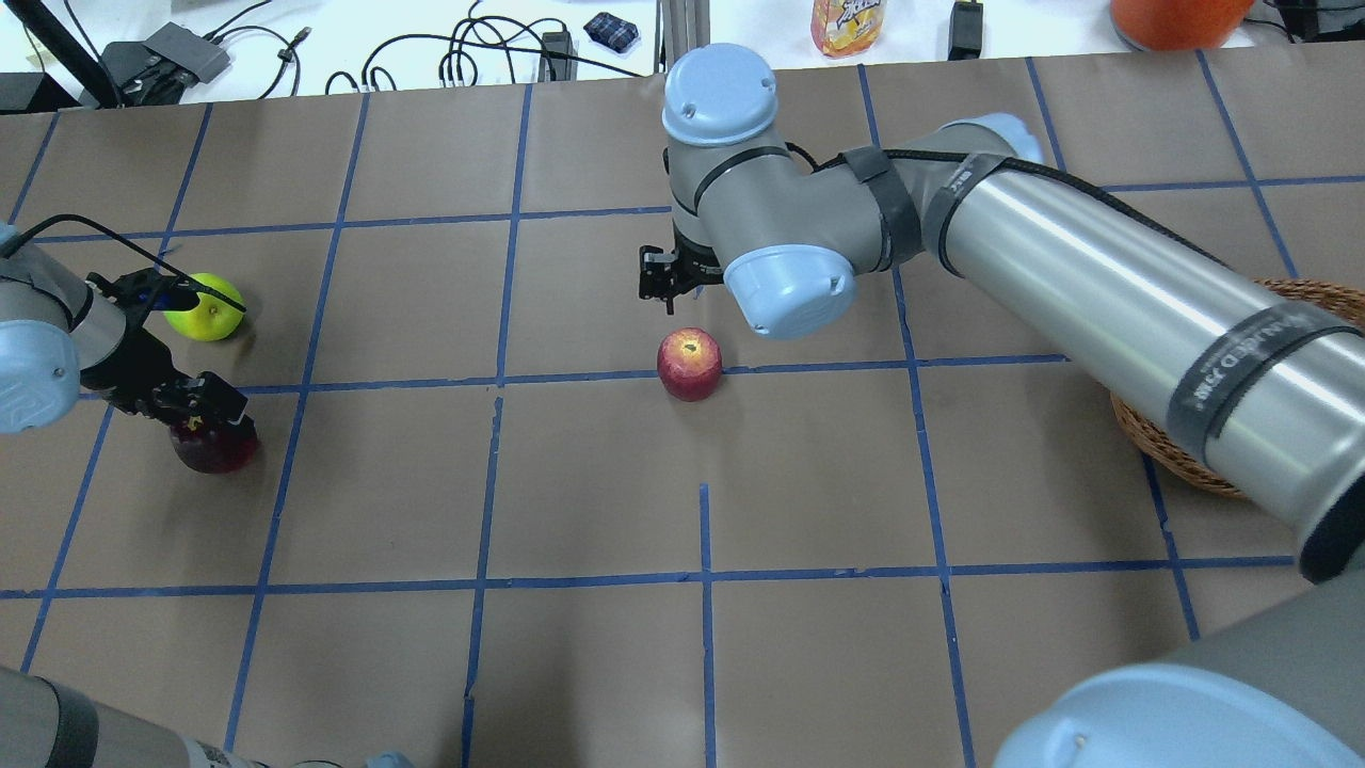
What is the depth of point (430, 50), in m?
1.236
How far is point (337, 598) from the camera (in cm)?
79.9
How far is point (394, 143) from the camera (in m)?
1.053
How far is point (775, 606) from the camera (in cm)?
76.9
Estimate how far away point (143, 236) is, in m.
1.021
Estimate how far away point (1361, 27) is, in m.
1.059
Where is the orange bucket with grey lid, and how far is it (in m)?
(1166, 26), 1.096 m
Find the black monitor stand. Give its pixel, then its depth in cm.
(19, 93), 117.1 cm
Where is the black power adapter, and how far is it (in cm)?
(965, 32), 115.3 cm
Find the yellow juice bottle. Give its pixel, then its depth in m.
(839, 29), 1.149 m
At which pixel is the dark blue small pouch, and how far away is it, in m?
(613, 33), 1.209 m
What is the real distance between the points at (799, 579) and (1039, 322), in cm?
44.9
